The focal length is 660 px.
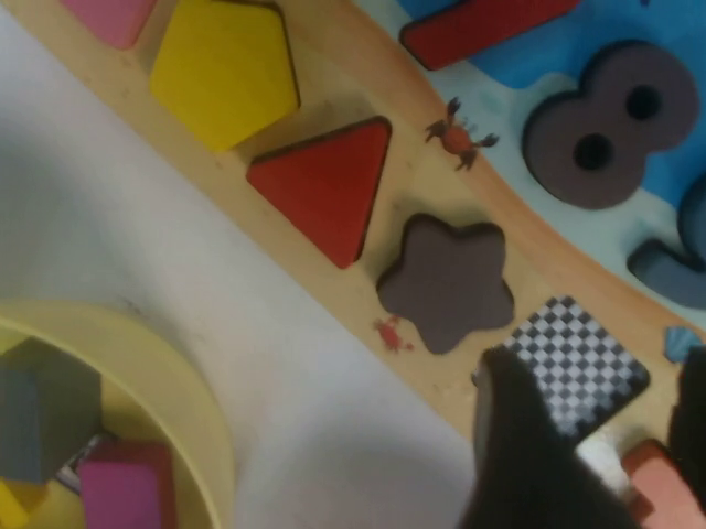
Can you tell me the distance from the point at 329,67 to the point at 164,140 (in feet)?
0.159

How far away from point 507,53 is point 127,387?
11.9 cm

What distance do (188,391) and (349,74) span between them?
93mm

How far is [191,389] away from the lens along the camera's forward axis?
18.2 centimetres

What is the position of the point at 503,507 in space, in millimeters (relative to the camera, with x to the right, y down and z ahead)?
(16, 24, 68)

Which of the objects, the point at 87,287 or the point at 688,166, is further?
the point at 87,287

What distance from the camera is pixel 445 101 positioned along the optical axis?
0.167m

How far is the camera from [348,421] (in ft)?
0.635

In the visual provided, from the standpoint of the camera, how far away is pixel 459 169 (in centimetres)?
17.0

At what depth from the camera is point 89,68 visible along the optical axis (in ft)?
0.583

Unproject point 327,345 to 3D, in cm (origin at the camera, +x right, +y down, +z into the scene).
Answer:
(-0.5, 2.1, 18.9)

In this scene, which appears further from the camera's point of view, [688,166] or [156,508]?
[156,508]

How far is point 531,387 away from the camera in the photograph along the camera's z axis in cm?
9.8

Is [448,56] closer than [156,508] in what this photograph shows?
Yes

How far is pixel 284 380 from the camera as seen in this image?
7.60 inches

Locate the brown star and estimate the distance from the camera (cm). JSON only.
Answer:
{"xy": [447, 283], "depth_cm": 17.2}

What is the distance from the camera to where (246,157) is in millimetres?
177

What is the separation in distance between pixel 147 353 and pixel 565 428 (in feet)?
0.385
